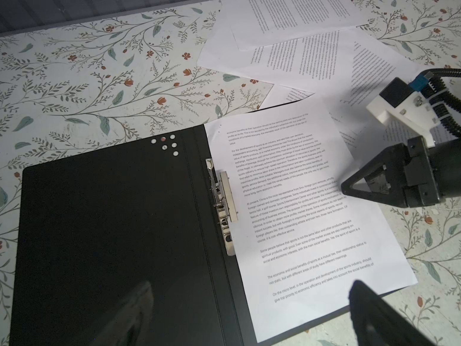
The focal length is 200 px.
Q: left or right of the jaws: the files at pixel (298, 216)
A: right
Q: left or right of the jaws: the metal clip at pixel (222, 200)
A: left
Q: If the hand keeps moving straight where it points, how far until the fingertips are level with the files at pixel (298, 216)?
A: 17.4 centimetres
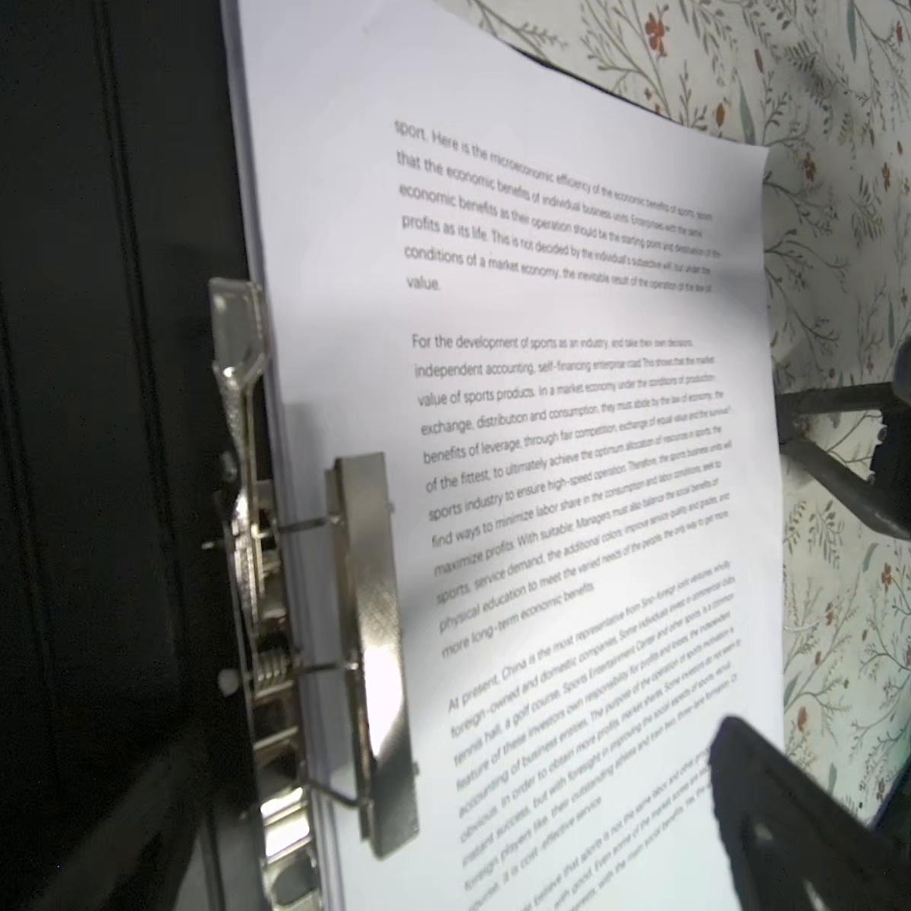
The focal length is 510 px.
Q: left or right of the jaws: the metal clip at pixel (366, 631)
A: left
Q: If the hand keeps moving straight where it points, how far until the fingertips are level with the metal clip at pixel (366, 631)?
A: 1.2 centimetres
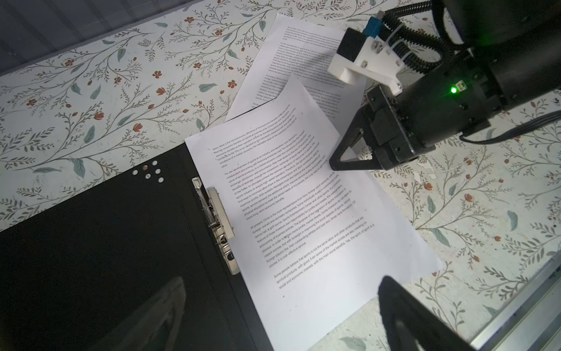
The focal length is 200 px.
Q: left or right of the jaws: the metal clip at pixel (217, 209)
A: left
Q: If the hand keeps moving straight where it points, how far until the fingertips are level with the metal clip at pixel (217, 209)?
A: 14.8 centimetres
